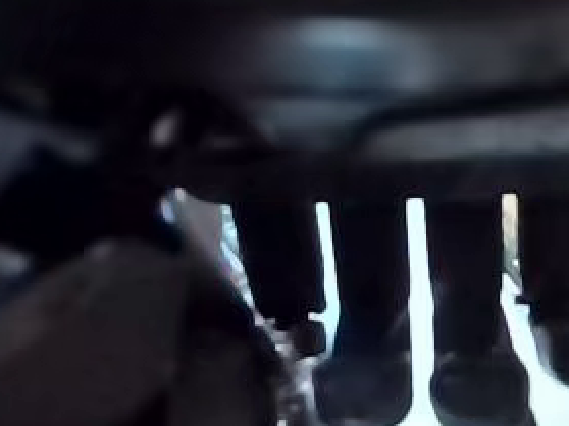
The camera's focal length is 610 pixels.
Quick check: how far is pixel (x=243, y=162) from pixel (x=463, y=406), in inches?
Approx. 2.4in
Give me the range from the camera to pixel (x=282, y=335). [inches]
Approx. 3.9in
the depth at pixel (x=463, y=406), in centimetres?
Approx. 10.1cm
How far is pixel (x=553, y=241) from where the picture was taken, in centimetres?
Approx. 9.8cm
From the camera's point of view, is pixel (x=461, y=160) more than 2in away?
Yes
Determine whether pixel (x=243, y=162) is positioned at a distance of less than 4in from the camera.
Yes
